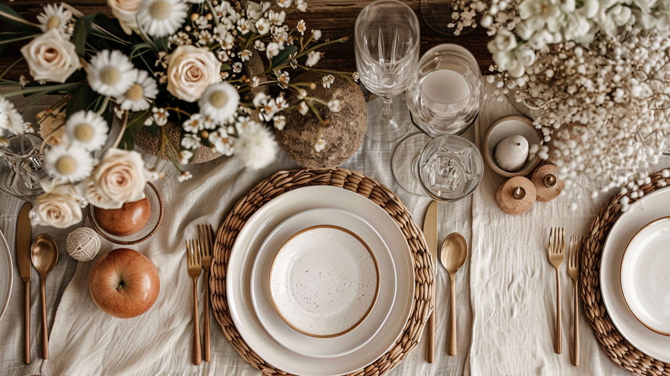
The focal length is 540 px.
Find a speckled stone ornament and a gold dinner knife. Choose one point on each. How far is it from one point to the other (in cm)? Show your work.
Speckled stone ornament: pixel (332, 133), depth: about 70.8 cm
Gold dinner knife: pixel (24, 270), depth: about 77.5 cm
Offset in the image plane: about 48.5 cm
Depth offset = 77.5 - 70.8 = 6.7 cm
Distance = sqrt(offset in the image plane^2 + depth offset^2) = sqrt(48.5^2 + 6.7^2) = 49.0 cm
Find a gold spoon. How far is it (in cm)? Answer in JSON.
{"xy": [43, 267], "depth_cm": 78.0}
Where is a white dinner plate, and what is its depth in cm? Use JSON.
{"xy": [301, 338], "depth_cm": 76.7}
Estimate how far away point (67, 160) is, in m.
0.487
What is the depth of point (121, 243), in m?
0.784
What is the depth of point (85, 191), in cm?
49.5
